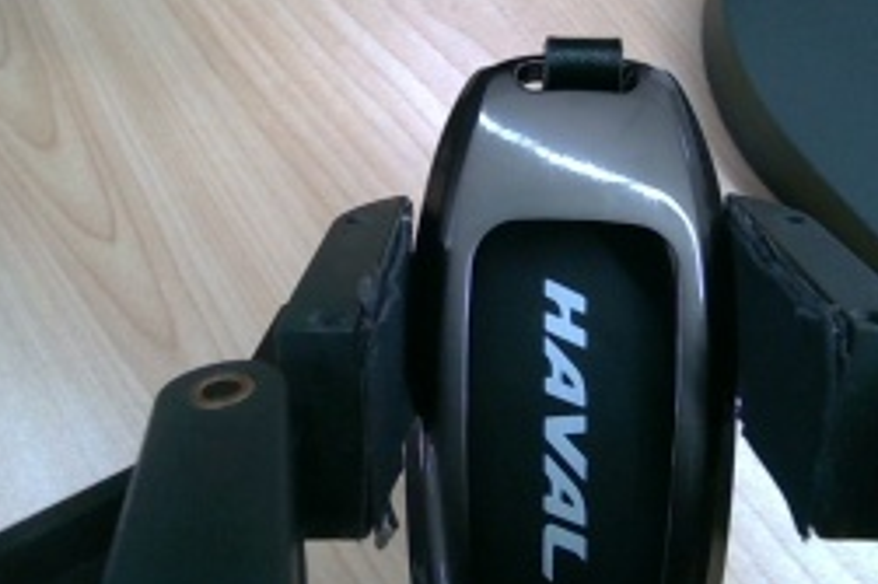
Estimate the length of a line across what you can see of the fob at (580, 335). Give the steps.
True size ≈ 3.5 cm
Edges: (414, 335), (708, 335)
Apparent size = 708 - 414 = 294 px
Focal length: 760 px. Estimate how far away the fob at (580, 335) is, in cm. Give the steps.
Distance = focal length * true size / apparent size = 760 * 3.5 / 294 = 9.0 cm
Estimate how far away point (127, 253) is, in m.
0.228
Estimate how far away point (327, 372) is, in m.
0.072
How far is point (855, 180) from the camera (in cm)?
22.7
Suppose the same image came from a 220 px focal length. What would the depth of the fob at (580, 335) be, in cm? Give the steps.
Distance = focal length * true size / apparent size = 220 * 3.5 / 294 = 2.6 cm
